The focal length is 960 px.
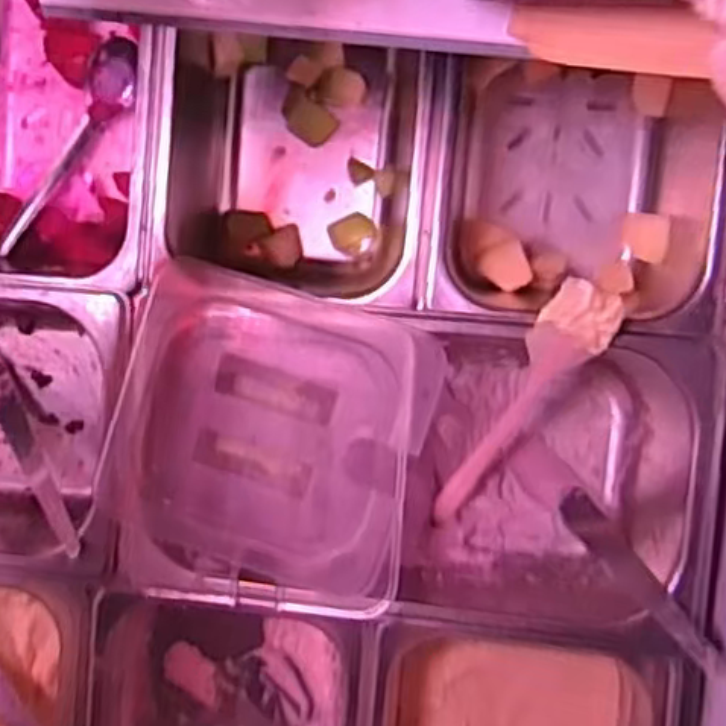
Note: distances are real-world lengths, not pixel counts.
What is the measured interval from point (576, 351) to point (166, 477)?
0.25 metres

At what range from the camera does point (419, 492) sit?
65.2 centimetres

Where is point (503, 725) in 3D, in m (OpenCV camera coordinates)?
(0.087, 0.232, 0.637)

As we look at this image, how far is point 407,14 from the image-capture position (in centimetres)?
38.7

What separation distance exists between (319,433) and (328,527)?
56mm

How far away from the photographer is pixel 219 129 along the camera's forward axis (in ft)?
2.09

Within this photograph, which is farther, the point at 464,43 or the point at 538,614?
the point at 538,614

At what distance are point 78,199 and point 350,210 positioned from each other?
0.19m

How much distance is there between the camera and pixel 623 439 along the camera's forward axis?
2.134 feet

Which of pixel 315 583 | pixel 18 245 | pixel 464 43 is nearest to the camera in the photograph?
pixel 464 43

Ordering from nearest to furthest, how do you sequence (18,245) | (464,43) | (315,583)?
(464,43)
(315,583)
(18,245)

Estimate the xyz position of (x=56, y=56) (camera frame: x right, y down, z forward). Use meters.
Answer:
(-0.205, -0.205, 0.623)

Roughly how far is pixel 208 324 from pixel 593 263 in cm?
25.3

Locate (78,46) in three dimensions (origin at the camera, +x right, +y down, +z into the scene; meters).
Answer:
(-0.191, -0.212, 0.624)

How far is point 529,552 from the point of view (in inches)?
26.34

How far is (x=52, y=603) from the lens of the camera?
22.68 inches

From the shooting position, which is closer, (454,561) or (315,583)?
(315,583)

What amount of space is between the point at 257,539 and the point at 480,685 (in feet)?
0.61

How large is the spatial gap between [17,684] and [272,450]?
0.816ft

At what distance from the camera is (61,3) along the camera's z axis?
1.296ft

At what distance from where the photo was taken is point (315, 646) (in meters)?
0.65

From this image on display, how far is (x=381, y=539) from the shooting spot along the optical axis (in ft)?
1.83
